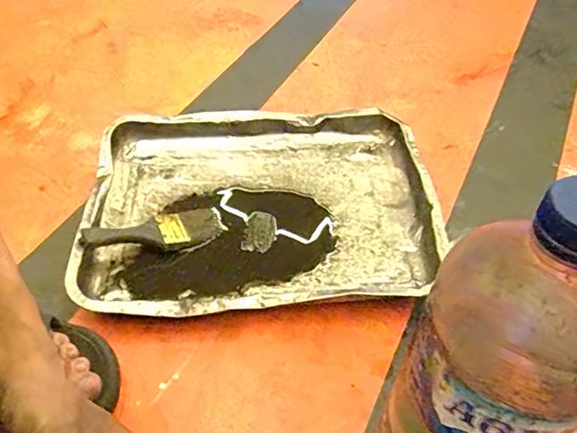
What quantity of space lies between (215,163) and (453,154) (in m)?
0.322

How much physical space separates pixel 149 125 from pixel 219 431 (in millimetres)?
394

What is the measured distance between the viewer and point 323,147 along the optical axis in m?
0.681

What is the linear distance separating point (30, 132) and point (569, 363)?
726 mm

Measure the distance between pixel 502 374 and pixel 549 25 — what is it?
3.299 feet

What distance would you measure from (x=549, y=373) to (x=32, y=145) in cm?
70.3

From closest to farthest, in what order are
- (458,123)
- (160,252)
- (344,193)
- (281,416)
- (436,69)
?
1. (281,416)
2. (160,252)
3. (344,193)
4. (458,123)
5. (436,69)

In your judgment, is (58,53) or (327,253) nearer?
(327,253)

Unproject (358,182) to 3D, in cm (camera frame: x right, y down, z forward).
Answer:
(8.6, -4.2, 64.9)

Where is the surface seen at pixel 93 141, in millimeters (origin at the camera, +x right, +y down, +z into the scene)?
(-278, -107, 725)

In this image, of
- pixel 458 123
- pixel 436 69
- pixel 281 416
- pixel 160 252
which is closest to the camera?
pixel 281 416

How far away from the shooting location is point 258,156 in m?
0.680

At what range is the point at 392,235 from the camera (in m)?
0.583

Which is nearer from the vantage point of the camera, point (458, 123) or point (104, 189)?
point (104, 189)

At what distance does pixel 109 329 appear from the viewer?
501 millimetres

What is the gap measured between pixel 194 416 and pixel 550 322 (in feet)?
1.113

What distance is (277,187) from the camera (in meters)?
0.651

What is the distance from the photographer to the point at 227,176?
2.163 feet

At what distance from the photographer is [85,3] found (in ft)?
3.219

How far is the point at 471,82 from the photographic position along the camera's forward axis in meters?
0.825

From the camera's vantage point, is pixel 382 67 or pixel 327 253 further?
pixel 382 67

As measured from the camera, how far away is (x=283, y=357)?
1.632ft

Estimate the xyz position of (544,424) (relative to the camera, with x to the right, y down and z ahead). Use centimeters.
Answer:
(10.9, 8.8, 22.7)
